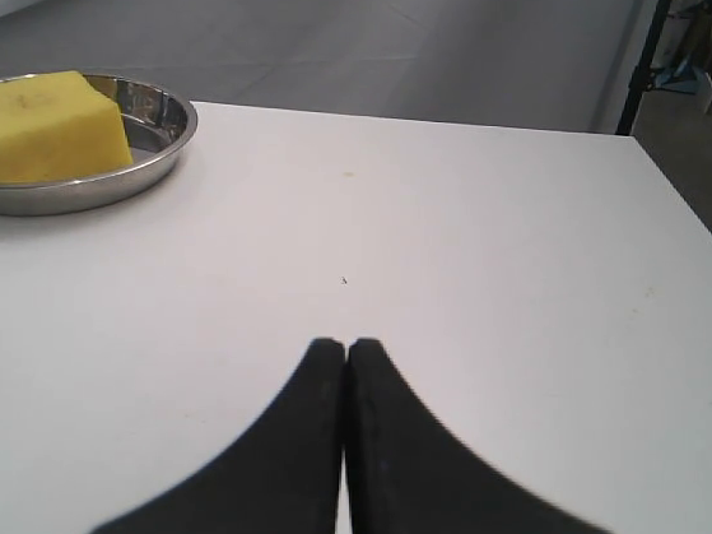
Looking at this photo, is the surface at column 3, row 193 or the black stand pole farther from where the picture was taken?

The black stand pole is more distant.

Please verify whether the lens is less than 28 cm from the surface at column 587, row 261.

no

Farther one, the surface at column 457, row 184 or the surface at column 273, row 51?

That would be the surface at column 273, row 51.

